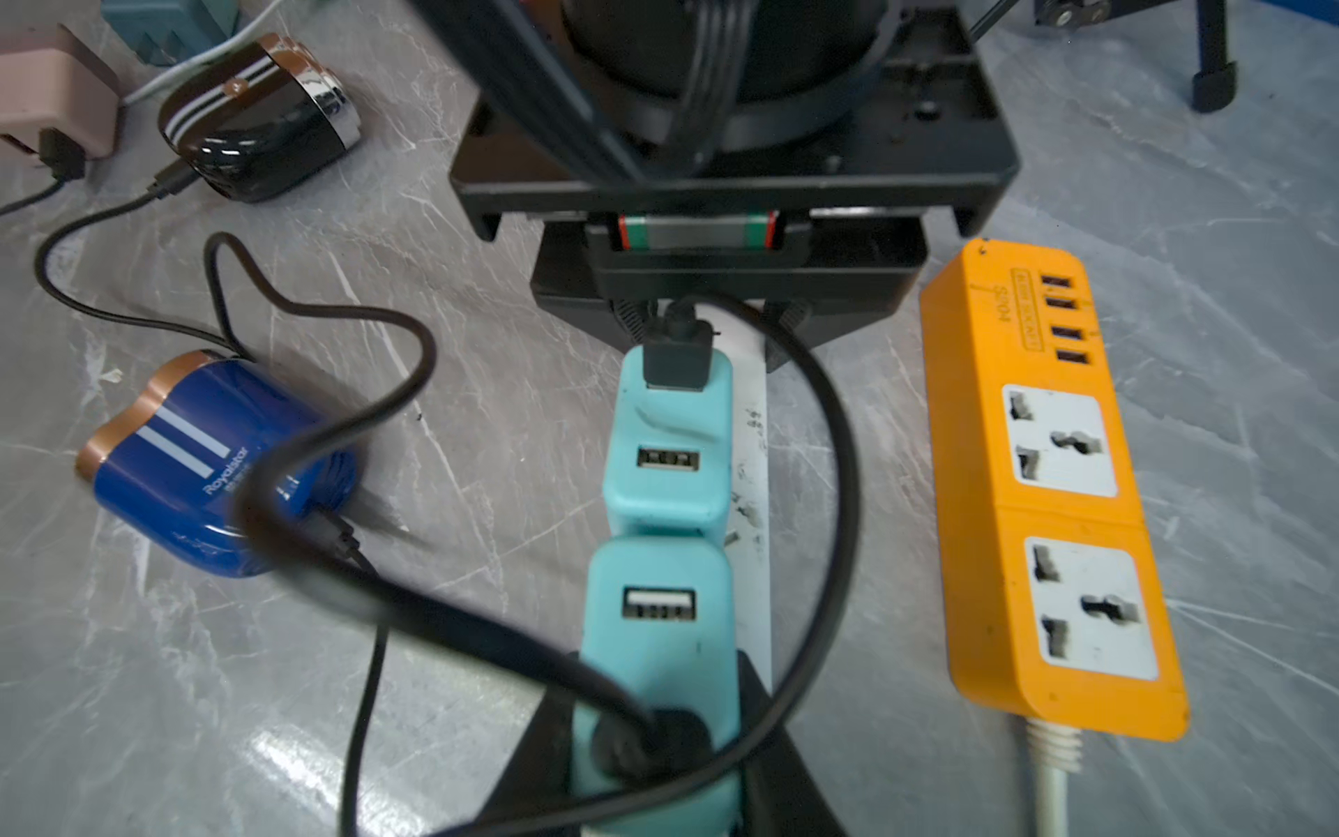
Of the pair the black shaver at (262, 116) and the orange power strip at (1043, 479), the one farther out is the black shaver.
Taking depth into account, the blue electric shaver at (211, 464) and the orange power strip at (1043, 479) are 26.6 centimetres apart.
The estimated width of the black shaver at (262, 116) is 6.9 centimetres.
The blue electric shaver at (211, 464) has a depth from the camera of 14.7 centimetres.
